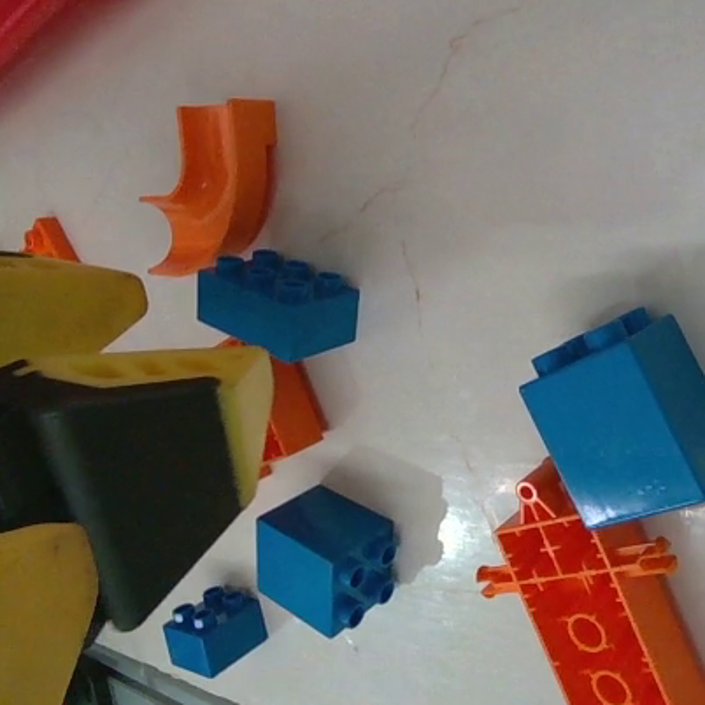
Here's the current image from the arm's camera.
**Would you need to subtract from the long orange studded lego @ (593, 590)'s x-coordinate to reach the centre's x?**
yes

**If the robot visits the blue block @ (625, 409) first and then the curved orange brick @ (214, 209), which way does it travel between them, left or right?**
left

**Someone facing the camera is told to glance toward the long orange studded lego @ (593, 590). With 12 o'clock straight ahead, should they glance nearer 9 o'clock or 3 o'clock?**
9 o'clock

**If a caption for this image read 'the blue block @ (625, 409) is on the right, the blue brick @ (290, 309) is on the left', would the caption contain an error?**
no

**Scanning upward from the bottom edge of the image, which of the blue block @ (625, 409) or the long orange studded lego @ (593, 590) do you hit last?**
the blue block

